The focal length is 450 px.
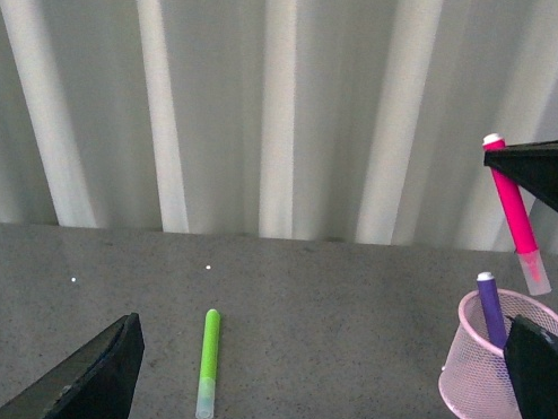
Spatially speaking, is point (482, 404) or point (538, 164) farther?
point (482, 404)

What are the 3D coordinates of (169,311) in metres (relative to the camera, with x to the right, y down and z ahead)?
(-0.126, 0.118, 0.515)

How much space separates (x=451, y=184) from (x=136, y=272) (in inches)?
18.23

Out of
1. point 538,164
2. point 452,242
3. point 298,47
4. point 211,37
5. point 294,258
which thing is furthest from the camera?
point 452,242

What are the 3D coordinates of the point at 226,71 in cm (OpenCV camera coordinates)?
(-6.8, -17.7, 59.3)

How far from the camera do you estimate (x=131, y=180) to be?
2.252 ft

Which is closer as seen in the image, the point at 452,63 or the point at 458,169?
the point at 452,63

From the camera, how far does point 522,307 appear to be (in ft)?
1.331

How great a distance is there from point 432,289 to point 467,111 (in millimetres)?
243

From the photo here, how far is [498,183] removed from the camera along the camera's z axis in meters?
0.328

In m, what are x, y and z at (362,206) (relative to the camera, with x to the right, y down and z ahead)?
(0.122, -0.004, 0.665)

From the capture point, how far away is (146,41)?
1.733 feet

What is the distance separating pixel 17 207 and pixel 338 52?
0.528 m

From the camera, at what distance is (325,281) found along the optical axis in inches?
22.89

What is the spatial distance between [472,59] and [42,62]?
52.6 centimetres

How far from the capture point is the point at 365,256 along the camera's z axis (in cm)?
64.0

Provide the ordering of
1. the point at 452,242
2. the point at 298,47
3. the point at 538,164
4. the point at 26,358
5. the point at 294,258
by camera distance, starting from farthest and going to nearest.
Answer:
the point at 452,242 > the point at 294,258 > the point at 298,47 > the point at 26,358 > the point at 538,164

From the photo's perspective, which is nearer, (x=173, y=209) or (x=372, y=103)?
(x=372, y=103)

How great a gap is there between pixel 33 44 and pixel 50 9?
0.045 m

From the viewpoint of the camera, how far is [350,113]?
608mm

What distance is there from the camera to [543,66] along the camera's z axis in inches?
21.12

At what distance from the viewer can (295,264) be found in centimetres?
61.4

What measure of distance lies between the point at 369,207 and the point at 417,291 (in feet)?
0.470
